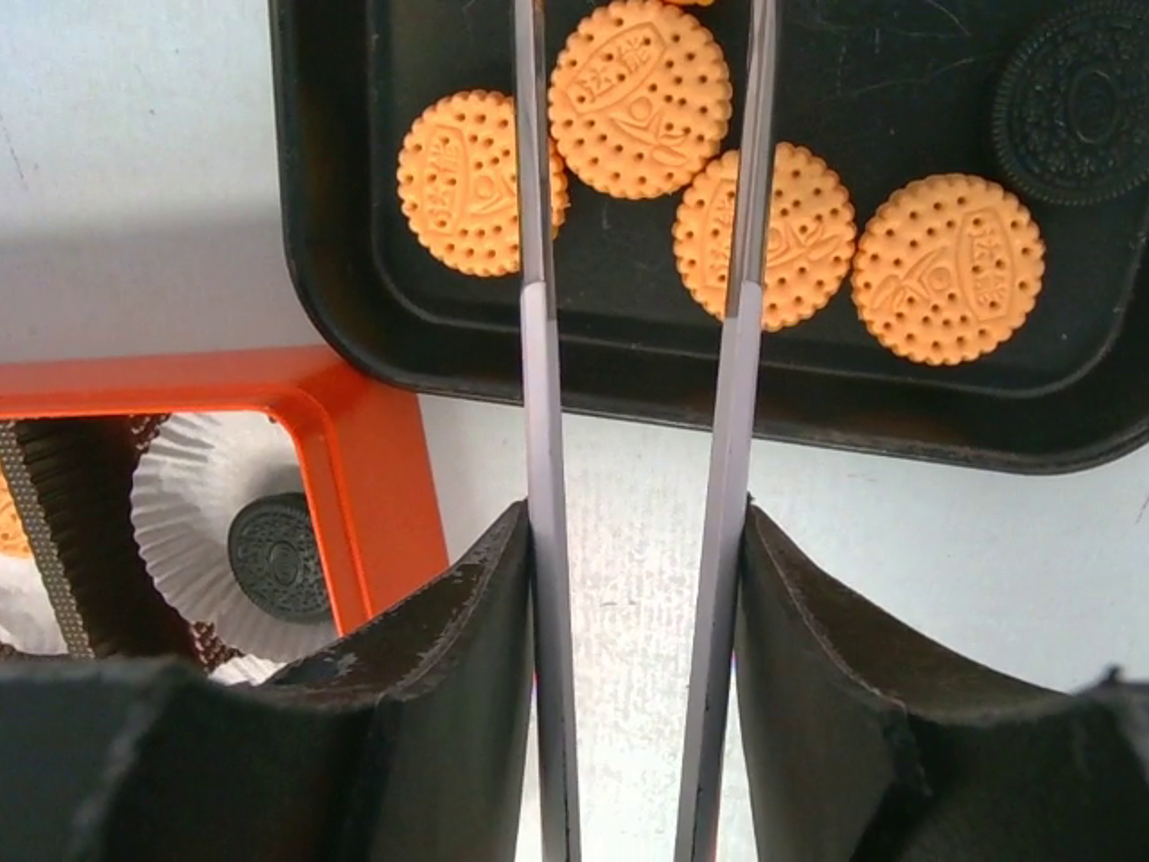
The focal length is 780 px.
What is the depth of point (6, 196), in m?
0.25
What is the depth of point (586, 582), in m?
0.26
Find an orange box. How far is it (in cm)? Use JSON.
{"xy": [350, 421], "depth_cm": 20.8}
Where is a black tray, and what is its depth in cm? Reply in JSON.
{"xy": [1069, 395], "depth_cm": 20.8}
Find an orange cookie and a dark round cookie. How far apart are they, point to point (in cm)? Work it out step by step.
Orange cookie: at (954, 250), depth: about 19.6 cm
Dark round cookie: at (1096, 85), depth: about 17.8 cm
Difference in the image plane: about 4.4 cm
Depth difference = 19.6 - 17.8 = 1.8 cm
Distance = sqrt(difference in the image plane^2 + depth difference^2) = sqrt(4.4^2 + 1.8^2) = 4.8 cm
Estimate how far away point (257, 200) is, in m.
0.23
